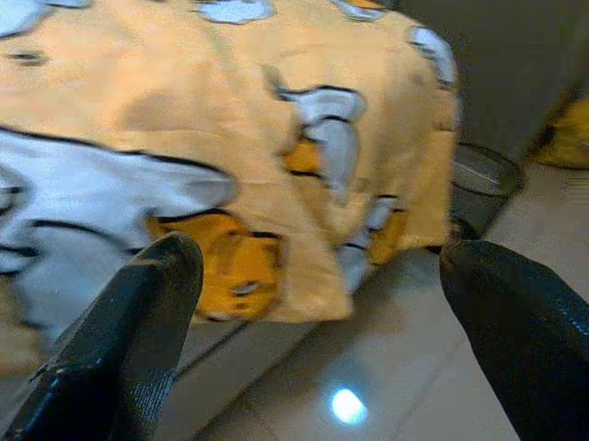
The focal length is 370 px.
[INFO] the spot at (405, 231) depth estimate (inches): 29.4
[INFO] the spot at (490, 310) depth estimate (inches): 3.2
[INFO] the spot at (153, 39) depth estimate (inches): 13.6
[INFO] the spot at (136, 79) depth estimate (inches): 12.5
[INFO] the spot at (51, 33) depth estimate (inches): 12.7
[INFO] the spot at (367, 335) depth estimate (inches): 34.0
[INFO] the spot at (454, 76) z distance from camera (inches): 25.5
